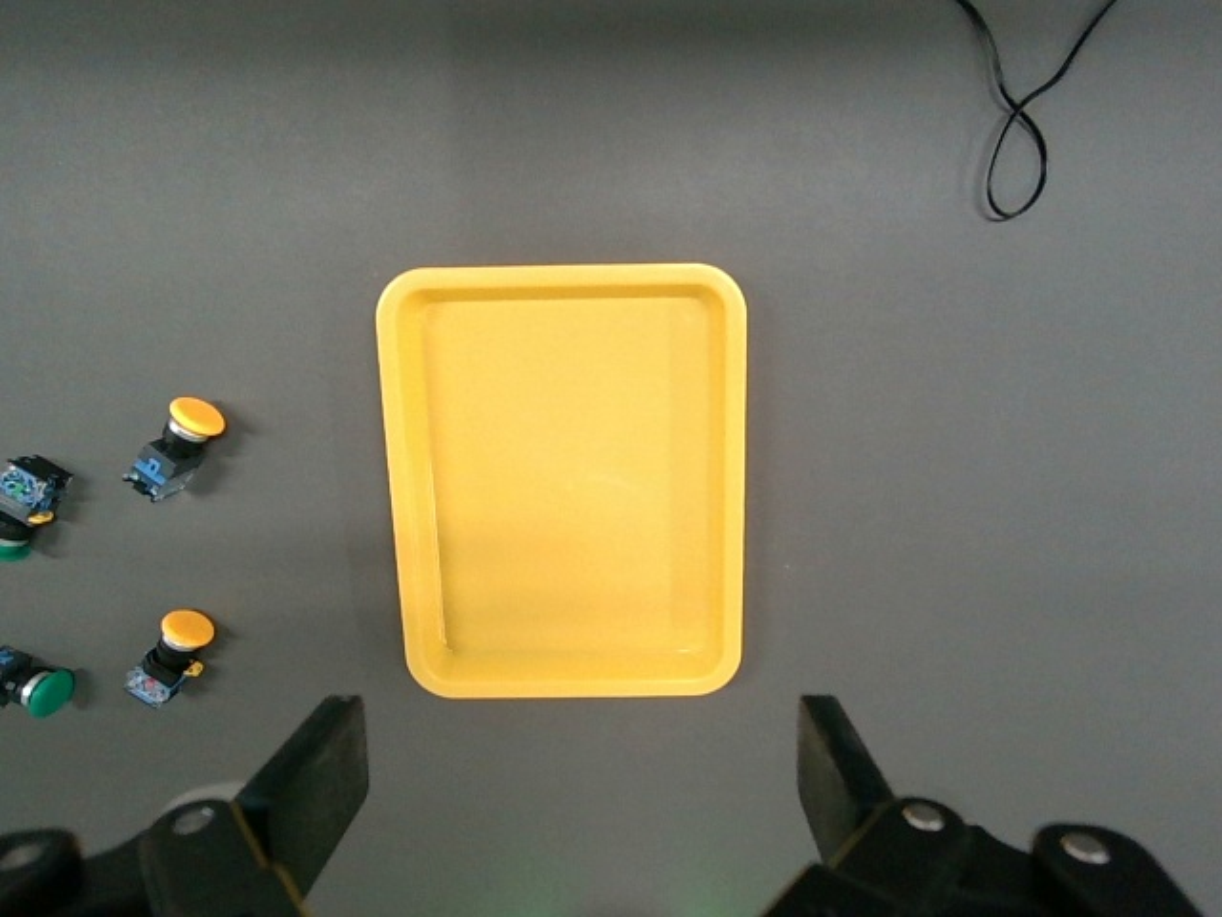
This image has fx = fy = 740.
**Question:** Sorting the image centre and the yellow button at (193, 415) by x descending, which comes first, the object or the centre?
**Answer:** the centre

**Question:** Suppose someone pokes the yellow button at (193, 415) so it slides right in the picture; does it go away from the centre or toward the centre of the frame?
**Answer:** toward the centre

